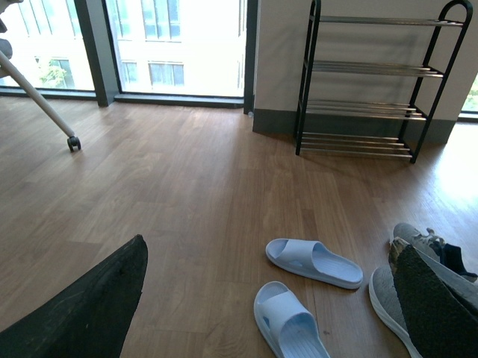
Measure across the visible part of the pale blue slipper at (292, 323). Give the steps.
Actual span ≈ 9.6 cm
Endpoints: (266, 341), (309, 313)
Span in the image = sqrt((309 - 266)^2 + (341 - 313)^2) = 51 px
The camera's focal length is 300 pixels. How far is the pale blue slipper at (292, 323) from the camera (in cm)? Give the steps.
Depth = focal length * actual span / span in the image = 300 * 9.6 / 51 = 56.5 cm
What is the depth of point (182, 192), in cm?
99.7
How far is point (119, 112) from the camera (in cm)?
169.1
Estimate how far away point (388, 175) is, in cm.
107.6
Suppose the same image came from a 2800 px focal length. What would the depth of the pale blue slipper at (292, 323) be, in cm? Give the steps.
Depth = focal length * actual span / span in the image = 2800 * 9.6 / 51 = 527.1 cm
